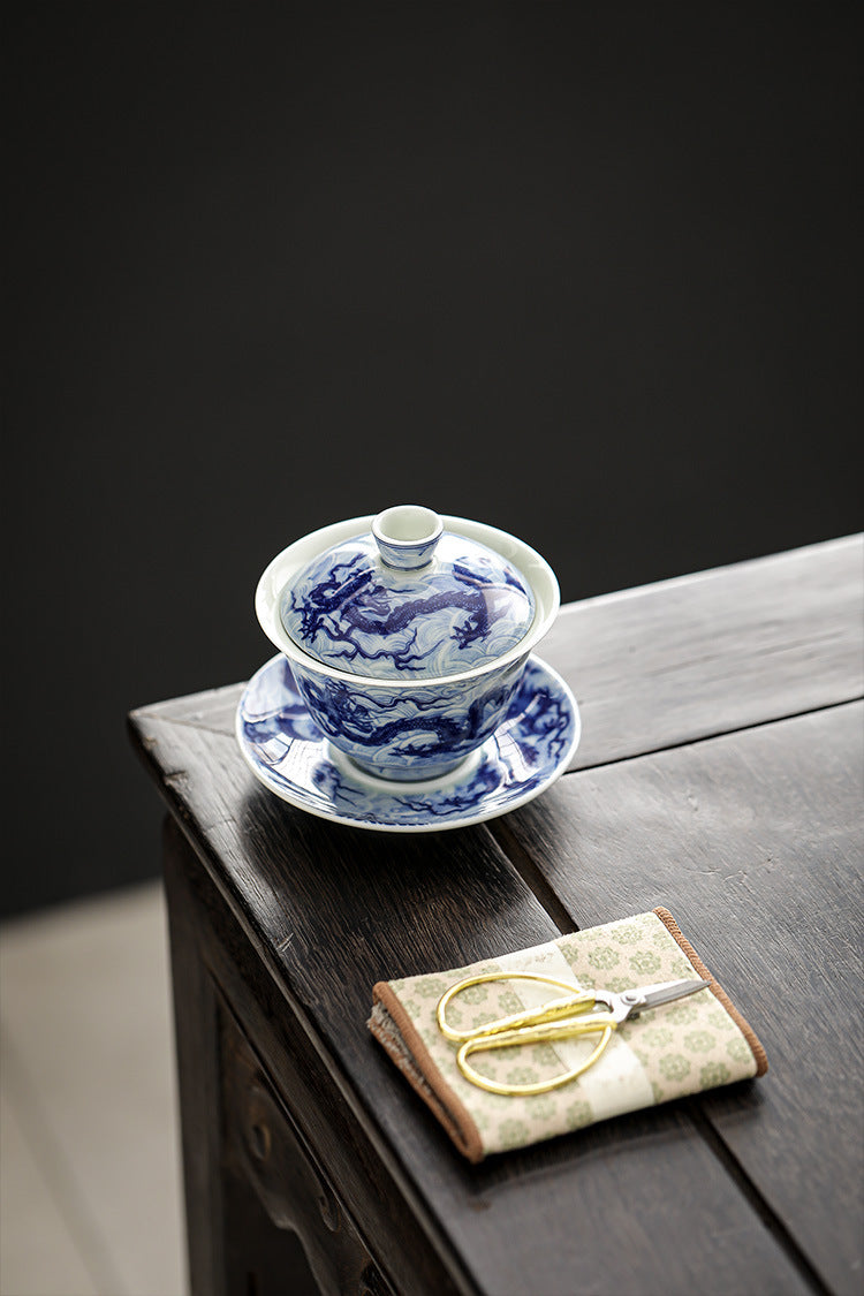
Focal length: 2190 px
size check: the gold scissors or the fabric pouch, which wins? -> fabric pouch
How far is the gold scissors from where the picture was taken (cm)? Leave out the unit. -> 66.7
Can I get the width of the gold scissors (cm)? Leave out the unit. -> 3.5
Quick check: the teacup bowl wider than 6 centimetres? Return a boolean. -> True
